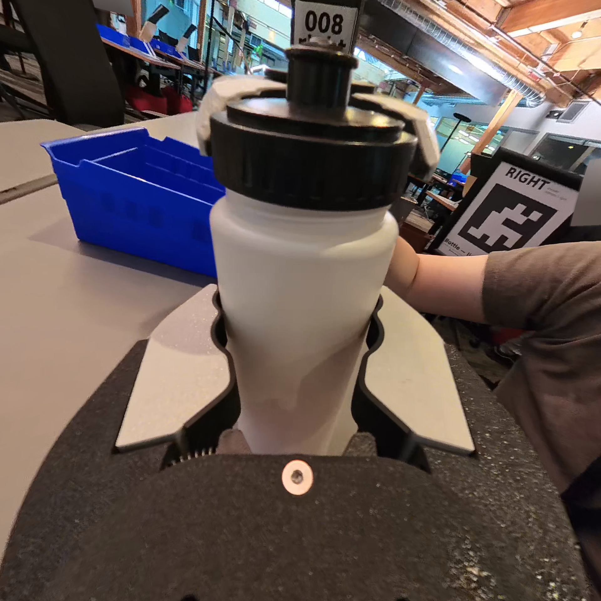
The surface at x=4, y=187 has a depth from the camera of 326 mm.
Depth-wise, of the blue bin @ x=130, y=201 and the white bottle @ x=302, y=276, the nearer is the white bottle.
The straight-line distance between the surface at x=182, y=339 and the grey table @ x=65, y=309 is 224 mm.
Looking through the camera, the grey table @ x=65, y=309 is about 230 mm away.
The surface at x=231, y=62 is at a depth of 4967 mm.
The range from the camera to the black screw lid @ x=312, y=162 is 59 mm.
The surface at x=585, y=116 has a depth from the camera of 4522 mm.
